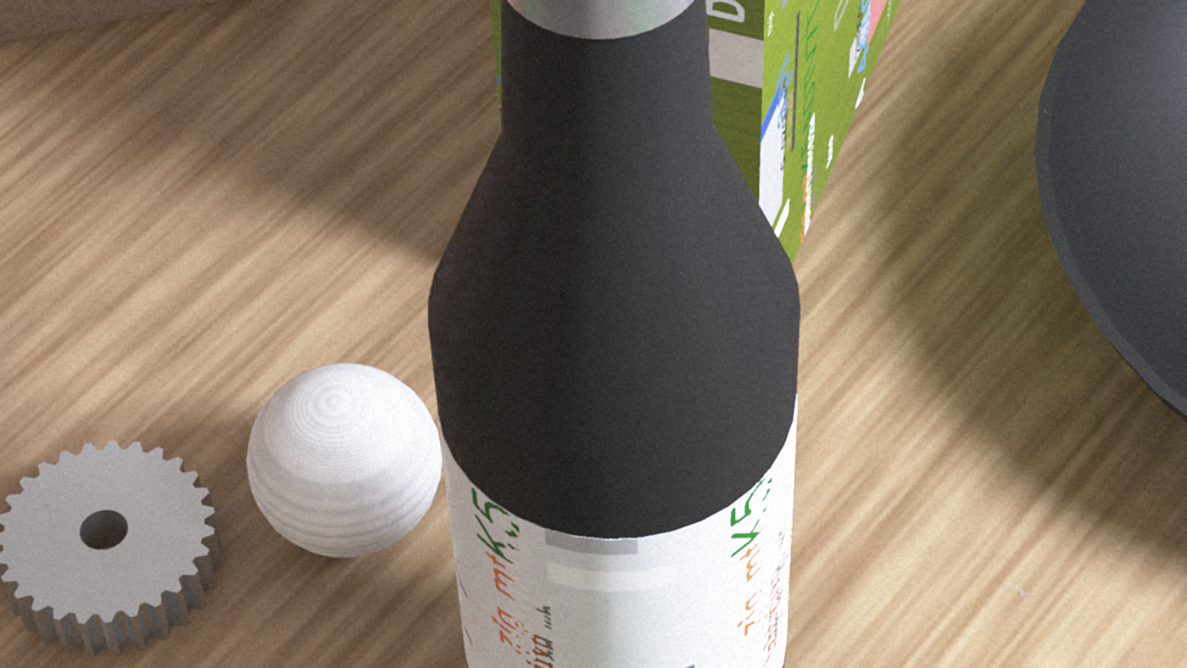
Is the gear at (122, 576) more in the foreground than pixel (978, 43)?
Yep.
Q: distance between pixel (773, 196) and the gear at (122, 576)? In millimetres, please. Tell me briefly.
About 155 millimetres.
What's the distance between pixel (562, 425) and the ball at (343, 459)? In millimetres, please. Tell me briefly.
About 137 millimetres, straight-line.
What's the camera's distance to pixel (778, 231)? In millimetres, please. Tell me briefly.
Close to 619 millimetres.
